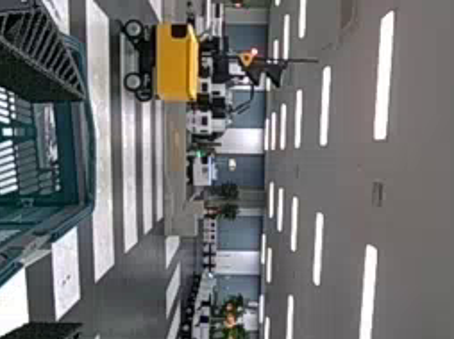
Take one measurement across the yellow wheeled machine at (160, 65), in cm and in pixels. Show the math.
Actual span ≈ 73.1 cm
Edges: (159, 99), (162, 24)
Span in the image = √((162 - 159)² + (99 - 24)²) = 75 px
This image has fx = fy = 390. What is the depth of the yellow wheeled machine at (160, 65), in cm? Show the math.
Distance = focal length · actual span / span in the image = 390 · 73.1 / 75 = 380.1 cm
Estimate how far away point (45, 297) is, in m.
2.303
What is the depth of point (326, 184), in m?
6.235
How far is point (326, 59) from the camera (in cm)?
636.1
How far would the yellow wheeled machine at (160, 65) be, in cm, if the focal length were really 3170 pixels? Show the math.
Distance = focal length · actual span / span in the image = 3170 · 73.1 / 75 = 3089.7 cm
